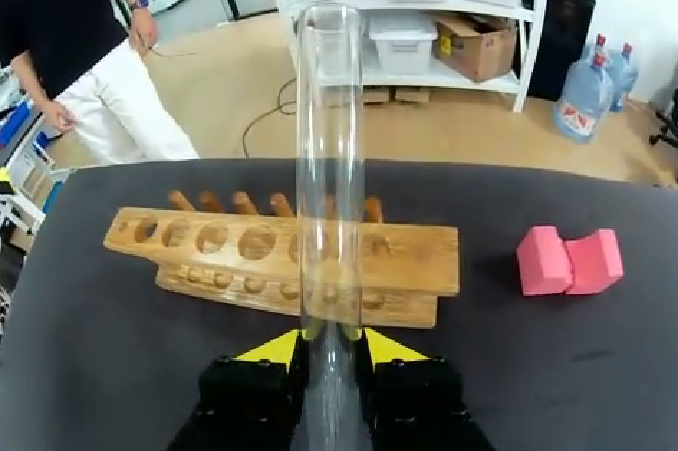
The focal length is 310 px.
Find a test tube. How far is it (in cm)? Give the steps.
Pixel: (332, 168)
Opposite edges: (299, 249), (359, 249)
Apparent span = 359 - 299 = 60 px
Physical span ~ 1.9 cm
Distance from the camera = focal length * physical span / apparent span = 310 * 1.9 / 60 = 9.8 cm
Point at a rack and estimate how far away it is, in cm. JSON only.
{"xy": [447, 78], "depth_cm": 129.3}
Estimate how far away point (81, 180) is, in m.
0.37
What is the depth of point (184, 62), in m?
2.35
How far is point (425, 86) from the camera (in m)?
1.45
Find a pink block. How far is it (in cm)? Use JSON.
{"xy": [546, 272], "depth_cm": 17.4}
